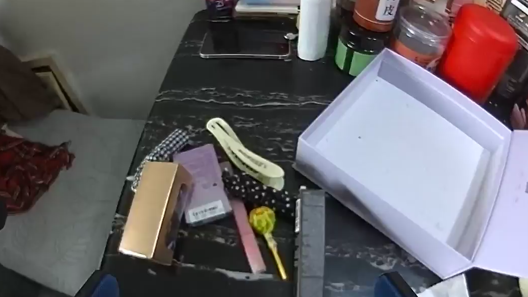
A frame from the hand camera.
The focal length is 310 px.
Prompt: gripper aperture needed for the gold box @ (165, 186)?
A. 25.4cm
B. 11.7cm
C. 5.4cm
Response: C

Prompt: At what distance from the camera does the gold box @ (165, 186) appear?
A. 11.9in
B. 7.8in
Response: A

